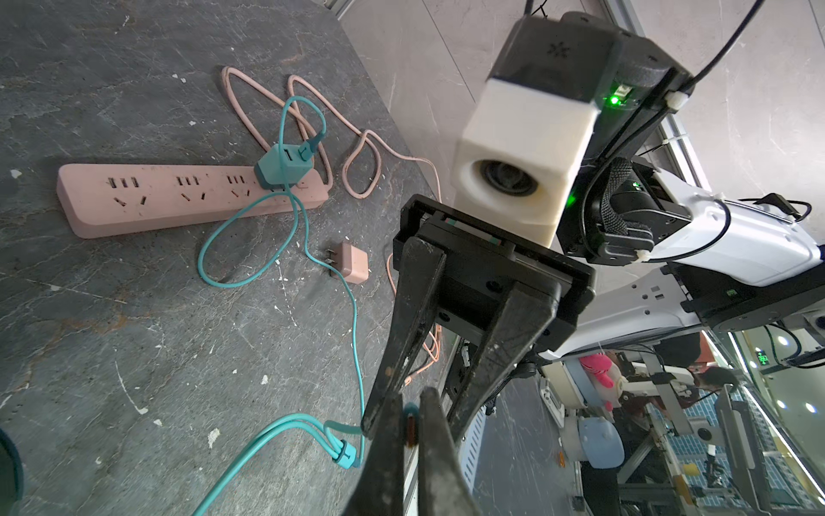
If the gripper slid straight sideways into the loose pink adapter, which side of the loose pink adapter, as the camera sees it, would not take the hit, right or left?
left
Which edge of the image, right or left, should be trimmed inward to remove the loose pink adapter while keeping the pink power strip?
right
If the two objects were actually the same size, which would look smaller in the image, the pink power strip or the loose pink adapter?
the loose pink adapter
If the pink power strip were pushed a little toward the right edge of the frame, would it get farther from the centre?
no
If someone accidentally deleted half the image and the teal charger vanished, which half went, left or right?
left
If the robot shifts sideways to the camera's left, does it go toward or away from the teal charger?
toward
